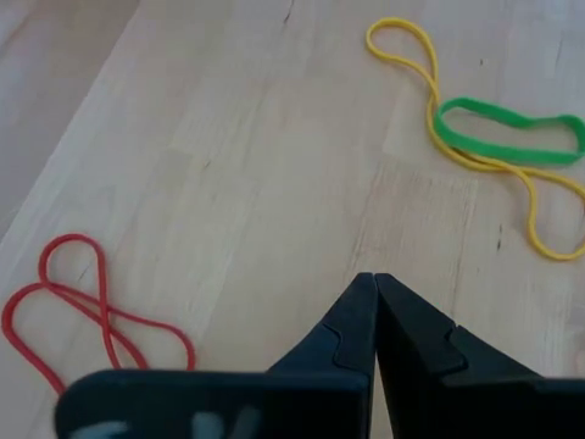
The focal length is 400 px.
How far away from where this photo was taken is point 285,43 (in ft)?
0.649

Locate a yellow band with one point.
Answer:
(482, 165)

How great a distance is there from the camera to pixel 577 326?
0.150 metres

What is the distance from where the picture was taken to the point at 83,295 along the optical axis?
0.529 ft

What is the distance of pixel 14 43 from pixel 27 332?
13.9cm

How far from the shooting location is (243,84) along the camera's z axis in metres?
0.191

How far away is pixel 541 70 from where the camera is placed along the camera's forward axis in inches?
7.46

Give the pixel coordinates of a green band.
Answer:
[511, 132]

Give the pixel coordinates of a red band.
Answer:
(92,310)

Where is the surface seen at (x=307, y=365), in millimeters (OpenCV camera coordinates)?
(2, 22, 60)

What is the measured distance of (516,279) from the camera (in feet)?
0.515

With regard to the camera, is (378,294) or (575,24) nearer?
(378,294)

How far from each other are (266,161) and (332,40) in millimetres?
74

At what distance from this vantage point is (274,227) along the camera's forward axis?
168mm

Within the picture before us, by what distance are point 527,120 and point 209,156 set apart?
150 millimetres

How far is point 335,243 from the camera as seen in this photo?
6.48 inches

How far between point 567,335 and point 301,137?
0.140 metres

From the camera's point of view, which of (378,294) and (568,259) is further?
(568,259)

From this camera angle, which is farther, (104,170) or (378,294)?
(104,170)

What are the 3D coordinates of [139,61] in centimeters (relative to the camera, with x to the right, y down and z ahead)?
(-7.3, -7.6, 19.6)
